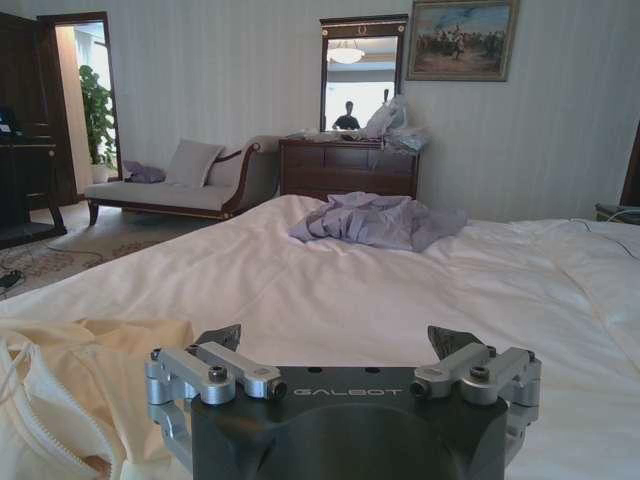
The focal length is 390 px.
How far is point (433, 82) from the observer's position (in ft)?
10.614

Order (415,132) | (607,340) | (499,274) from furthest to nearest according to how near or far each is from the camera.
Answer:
(415,132), (499,274), (607,340)

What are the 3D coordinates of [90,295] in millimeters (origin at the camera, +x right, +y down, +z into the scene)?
(-425, 100, 732)

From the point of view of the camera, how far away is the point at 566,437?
413 mm

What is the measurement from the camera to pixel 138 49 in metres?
3.972

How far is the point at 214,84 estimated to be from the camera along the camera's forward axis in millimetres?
3824

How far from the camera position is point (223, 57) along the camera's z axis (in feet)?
12.220

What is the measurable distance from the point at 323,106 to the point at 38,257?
256.5 cm

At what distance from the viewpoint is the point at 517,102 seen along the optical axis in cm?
308.8

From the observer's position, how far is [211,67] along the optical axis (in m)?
3.784

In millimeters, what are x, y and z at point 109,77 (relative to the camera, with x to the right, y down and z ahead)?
(-2234, -1784, 4195)

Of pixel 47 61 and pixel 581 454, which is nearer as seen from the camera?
pixel 581 454

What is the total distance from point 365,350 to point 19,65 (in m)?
5.029

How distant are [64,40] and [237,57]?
2.177 metres

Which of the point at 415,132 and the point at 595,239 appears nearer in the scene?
the point at 595,239

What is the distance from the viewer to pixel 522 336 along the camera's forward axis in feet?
2.067

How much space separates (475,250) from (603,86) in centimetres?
269.7

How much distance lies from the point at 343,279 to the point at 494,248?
0.557 metres

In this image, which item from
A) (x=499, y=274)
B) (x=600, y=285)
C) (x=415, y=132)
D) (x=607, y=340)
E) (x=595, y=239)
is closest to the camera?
(x=607, y=340)

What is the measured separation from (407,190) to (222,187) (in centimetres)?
171.6

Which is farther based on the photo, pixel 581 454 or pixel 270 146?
pixel 270 146

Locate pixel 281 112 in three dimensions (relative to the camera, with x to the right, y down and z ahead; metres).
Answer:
(-0.328, -1.226, 3.690)

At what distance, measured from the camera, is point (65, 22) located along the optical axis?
410.3 cm
